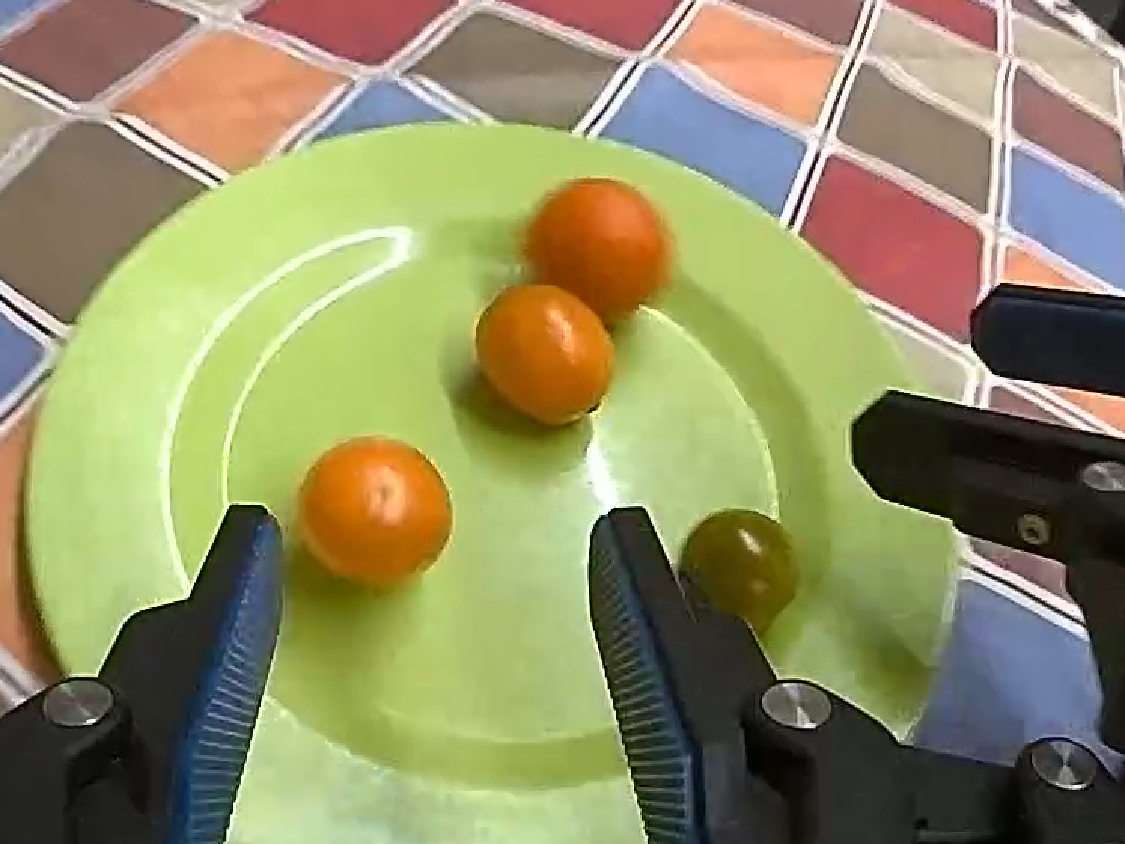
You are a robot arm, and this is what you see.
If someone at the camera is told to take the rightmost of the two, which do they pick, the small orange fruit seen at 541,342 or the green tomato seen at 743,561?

The green tomato

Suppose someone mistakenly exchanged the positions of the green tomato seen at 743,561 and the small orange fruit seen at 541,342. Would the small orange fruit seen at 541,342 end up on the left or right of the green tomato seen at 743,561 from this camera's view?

Right

